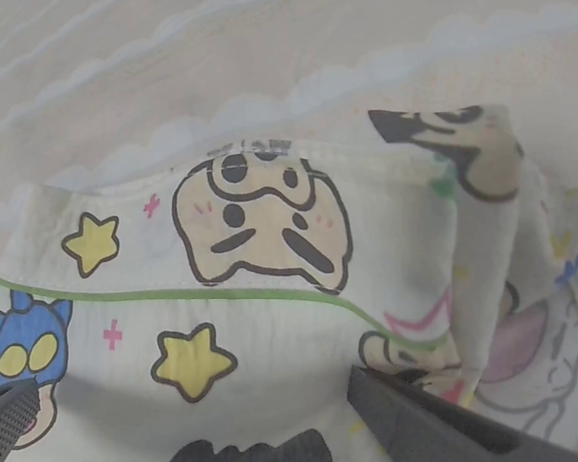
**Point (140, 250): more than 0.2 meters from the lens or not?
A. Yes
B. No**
B

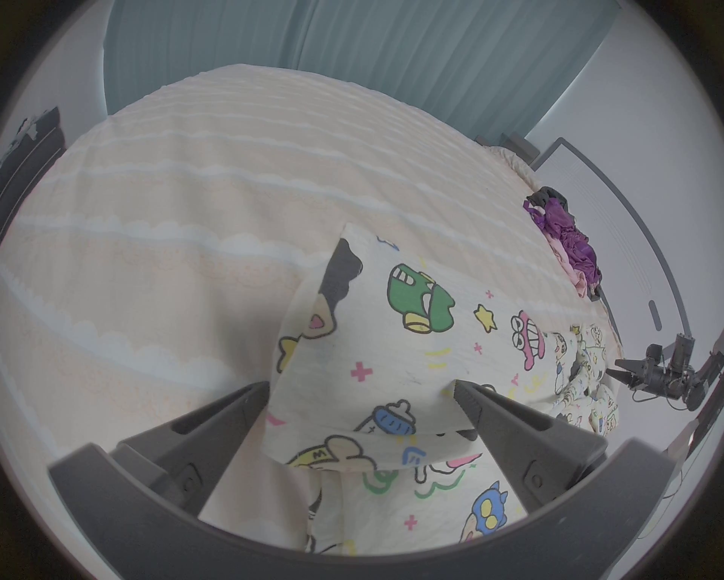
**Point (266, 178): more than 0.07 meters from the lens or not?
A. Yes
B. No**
A

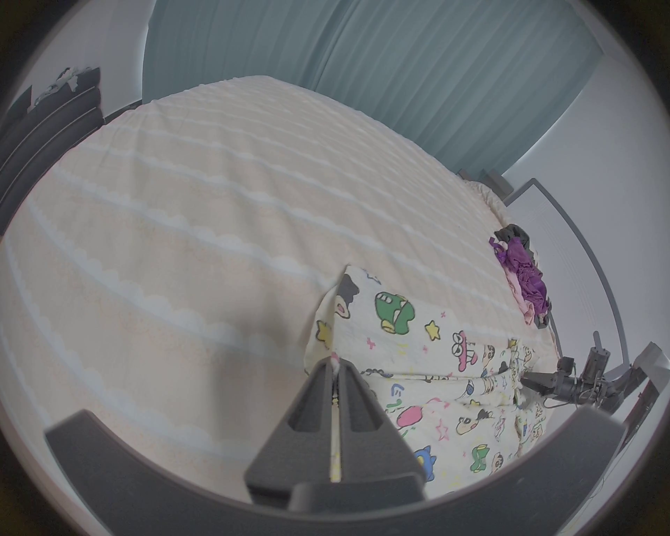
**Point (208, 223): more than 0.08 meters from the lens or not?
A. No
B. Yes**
B

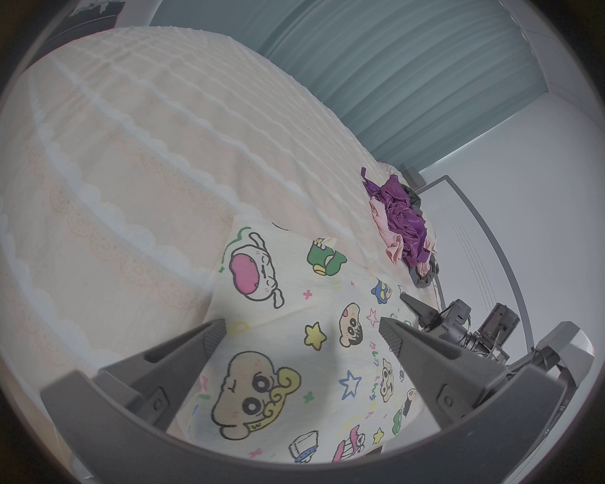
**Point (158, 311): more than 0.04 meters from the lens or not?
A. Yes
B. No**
A

